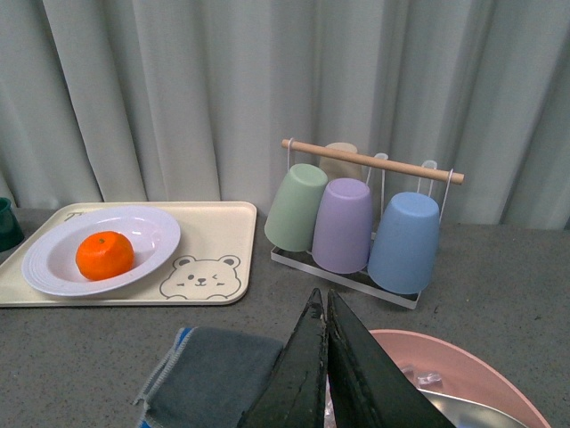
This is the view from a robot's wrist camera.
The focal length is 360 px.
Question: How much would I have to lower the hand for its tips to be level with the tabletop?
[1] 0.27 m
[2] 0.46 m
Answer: 1

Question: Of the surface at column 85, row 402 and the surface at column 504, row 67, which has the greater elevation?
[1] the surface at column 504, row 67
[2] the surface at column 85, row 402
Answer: 1

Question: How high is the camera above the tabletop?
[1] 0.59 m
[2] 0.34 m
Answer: 2

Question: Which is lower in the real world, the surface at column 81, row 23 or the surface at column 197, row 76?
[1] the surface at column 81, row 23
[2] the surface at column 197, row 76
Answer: 2

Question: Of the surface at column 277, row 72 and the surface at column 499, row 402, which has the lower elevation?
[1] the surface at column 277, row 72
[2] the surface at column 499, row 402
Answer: 2

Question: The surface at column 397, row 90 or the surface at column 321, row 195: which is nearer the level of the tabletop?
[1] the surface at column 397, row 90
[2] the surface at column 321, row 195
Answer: 2

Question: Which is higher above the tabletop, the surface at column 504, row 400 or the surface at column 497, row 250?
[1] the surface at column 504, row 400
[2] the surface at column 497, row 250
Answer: 1

